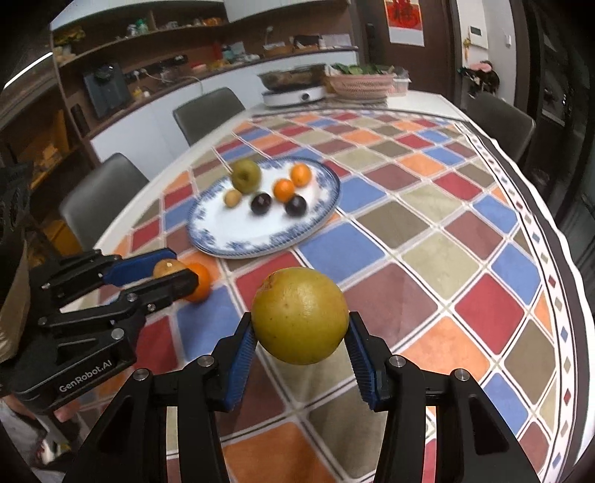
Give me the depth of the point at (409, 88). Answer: Close to 161.3 cm.
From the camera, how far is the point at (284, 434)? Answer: I'd estimate 13.0 cm.
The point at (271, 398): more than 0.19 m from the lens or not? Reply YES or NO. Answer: NO
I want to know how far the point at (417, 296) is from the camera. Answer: I'd estimate 18.5 cm.
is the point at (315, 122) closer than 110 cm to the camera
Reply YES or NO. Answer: YES
